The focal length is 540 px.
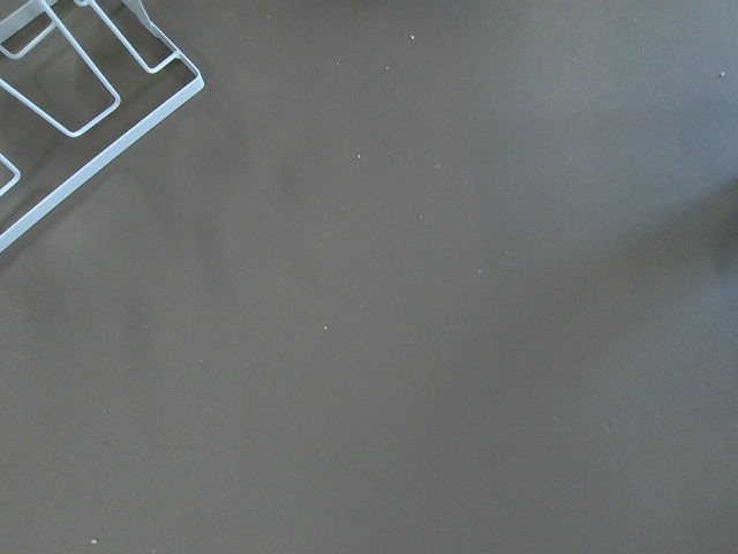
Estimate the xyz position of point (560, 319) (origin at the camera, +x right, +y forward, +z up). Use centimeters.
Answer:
(14.3, 40.0, -2.9)

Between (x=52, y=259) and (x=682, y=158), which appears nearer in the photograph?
(x=52, y=259)

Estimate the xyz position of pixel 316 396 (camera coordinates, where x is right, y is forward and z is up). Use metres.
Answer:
(-0.037, 0.375, -0.081)

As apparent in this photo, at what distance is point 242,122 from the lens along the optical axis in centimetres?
40.5

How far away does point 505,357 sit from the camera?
0.391 meters

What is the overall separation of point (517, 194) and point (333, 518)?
27.1cm

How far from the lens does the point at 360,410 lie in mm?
376

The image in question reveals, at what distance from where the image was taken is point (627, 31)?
448 millimetres

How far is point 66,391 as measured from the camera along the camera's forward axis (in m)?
0.361

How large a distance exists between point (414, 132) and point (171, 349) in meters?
0.241

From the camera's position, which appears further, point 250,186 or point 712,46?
point 712,46

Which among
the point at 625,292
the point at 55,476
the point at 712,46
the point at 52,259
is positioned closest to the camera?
the point at 55,476

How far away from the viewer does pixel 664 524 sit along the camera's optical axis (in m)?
0.380

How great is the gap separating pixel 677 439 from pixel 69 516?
425 mm

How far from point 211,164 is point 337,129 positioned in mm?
98

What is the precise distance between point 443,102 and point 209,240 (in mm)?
209

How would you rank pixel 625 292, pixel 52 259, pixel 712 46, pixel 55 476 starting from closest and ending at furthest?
1. pixel 55 476
2. pixel 52 259
3. pixel 625 292
4. pixel 712 46

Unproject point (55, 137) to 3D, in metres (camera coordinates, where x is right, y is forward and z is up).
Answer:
(-0.228, 0.390, 0.104)

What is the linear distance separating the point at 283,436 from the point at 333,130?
0.228 meters

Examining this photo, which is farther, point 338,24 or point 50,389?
point 338,24

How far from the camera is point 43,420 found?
357 millimetres

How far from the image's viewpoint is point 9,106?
39.1cm

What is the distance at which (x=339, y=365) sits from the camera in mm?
380
